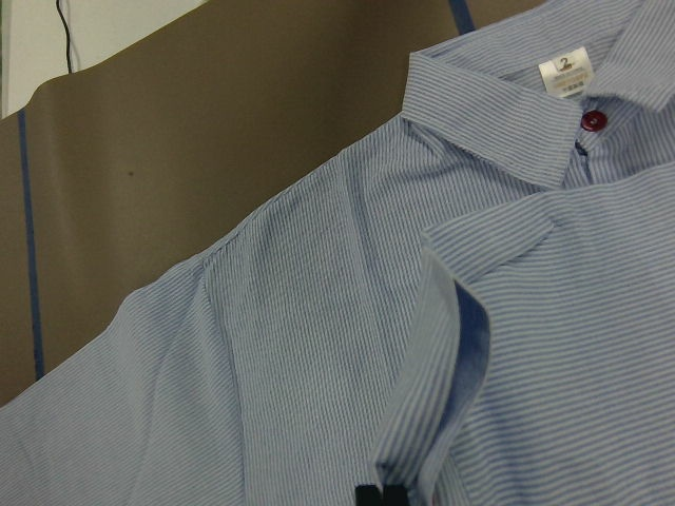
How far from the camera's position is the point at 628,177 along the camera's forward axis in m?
0.260

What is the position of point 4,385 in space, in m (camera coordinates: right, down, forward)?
(-0.288, 0.116, 0.418)

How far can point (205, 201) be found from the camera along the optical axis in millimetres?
367

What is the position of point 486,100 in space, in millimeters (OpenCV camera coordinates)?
(88, -90, 291)

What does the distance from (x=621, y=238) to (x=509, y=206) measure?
0.193 ft

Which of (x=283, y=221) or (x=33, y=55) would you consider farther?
(x=33, y=55)

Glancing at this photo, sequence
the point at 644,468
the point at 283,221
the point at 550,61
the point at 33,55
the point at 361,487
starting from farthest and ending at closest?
the point at 33,55 > the point at 283,221 > the point at 550,61 > the point at 644,468 > the point at 361,487

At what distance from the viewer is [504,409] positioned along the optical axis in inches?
9.77

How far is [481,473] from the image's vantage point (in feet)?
0.772

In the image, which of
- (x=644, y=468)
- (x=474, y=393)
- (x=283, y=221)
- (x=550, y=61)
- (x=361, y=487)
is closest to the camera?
(x=361, y=487)

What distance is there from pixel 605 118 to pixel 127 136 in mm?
353

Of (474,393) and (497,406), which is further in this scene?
(497,406)

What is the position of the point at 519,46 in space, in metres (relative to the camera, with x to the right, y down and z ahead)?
(0.109, -0.123, 0.294)

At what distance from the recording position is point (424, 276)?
0.226 meters

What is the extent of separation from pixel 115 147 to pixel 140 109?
39 mm

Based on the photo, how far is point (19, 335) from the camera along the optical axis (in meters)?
0.421

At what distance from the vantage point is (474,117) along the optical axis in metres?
0.291

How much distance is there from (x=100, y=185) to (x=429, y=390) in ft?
1.139

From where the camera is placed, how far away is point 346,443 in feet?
0.966

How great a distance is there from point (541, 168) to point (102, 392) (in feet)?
1.144

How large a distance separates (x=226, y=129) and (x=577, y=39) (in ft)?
0.793

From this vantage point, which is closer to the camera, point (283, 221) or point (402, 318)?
point (402, 318)

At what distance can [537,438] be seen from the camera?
245 millimetres
